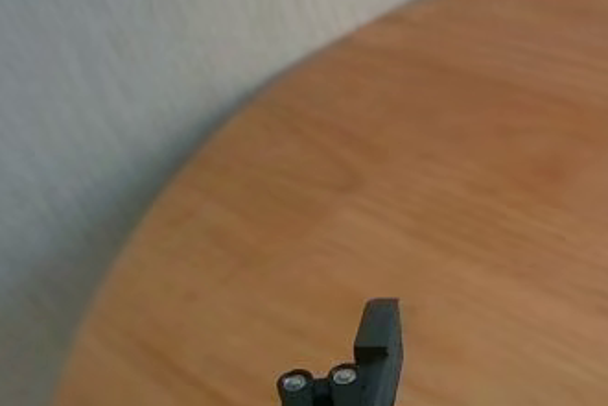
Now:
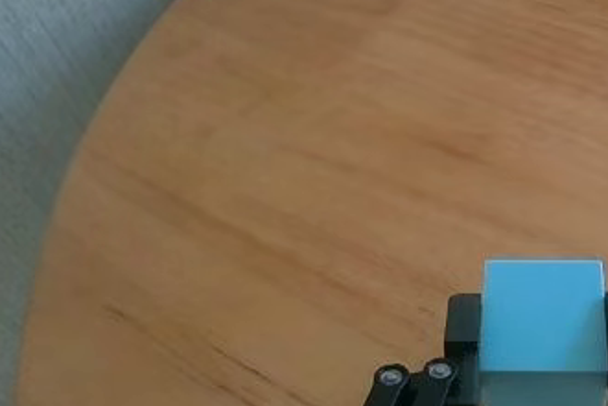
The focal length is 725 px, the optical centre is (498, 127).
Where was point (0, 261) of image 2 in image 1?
[20, 387]
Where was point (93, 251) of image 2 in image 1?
[91, 403]
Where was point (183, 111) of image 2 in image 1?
[175, 277]
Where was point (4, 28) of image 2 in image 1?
[38, 195]
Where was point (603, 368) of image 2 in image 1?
out of view
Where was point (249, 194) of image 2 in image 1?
[220, 355]
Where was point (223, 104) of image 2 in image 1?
[208, 271]
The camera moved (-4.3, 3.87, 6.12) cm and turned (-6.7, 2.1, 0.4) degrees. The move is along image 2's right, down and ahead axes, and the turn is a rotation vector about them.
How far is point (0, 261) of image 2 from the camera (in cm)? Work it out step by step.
Same point in image 1: (20, 387)
Lens distortion: too large to triangulate
Estimated depth ~ 37.7 cm
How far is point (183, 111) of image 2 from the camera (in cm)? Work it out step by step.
Same point in image 1: (175, 277)
Lens distortion: small
Without the rotation = (175, 277) rotated by (6.7, -2.1, -0.4) degrees = (149, 194)
Disparity in y = 194 - 111 = 83 px
Pixels from centre = 194 - 127 = 67 px
Depth = (focal length * move down - pixels from centre * move ahead) / disparity = (725 * 3.87 - 67 * 6.12) / 83 = (2805.75 - 410.04) / 83 = 2395.71 / 83 = 28.9 cm
